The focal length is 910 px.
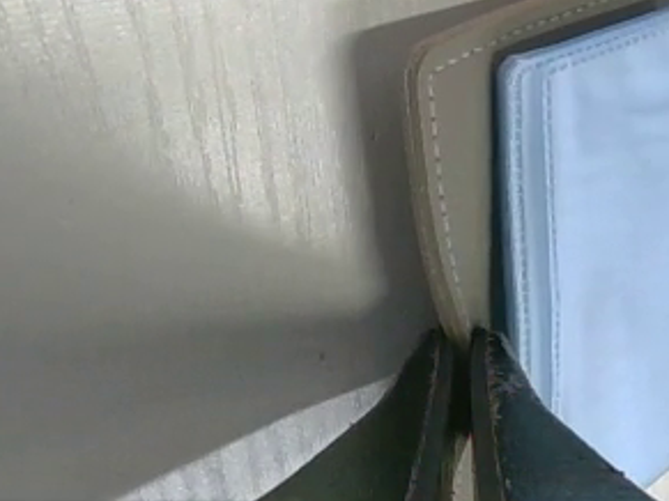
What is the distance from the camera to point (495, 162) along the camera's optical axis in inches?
5.26

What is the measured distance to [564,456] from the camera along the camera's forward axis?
0.292 feet

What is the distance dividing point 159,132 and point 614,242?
7.6cm

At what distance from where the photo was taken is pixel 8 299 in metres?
0.11

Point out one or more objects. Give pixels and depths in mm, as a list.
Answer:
- open card holder [628,233]: 148 mm

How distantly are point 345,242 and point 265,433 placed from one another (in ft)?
0.10

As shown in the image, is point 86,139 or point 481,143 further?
point 481,143

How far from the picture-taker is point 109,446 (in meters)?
0.13

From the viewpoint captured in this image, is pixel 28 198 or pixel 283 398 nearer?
pixel 28 198

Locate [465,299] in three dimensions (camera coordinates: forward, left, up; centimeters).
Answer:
(13.9, -2.0, -0.8)

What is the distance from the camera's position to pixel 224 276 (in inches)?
4.99

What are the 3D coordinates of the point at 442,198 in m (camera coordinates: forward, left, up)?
(0.131, -0.016, 0.008)

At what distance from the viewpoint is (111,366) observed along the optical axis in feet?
0.40

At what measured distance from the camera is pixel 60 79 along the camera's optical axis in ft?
0.35

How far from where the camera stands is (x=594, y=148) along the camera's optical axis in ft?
0.45

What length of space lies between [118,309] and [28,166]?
2.2 centimetres

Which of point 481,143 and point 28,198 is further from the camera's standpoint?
point 481,143

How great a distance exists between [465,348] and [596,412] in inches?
1.33
